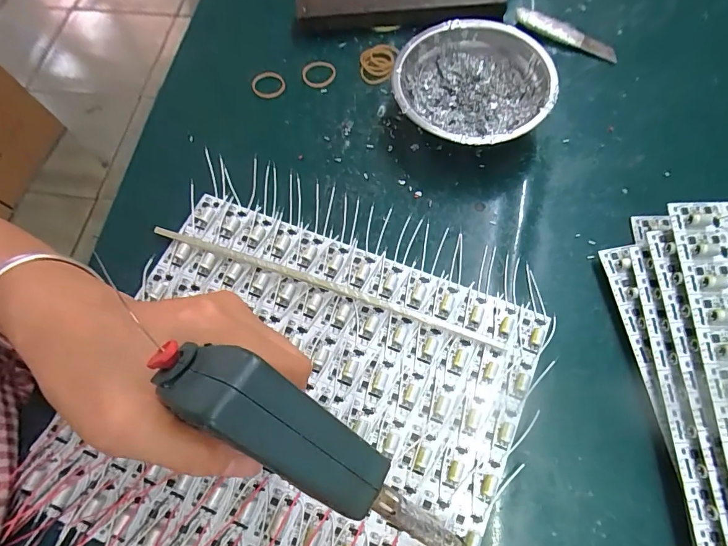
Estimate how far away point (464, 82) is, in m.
0.298
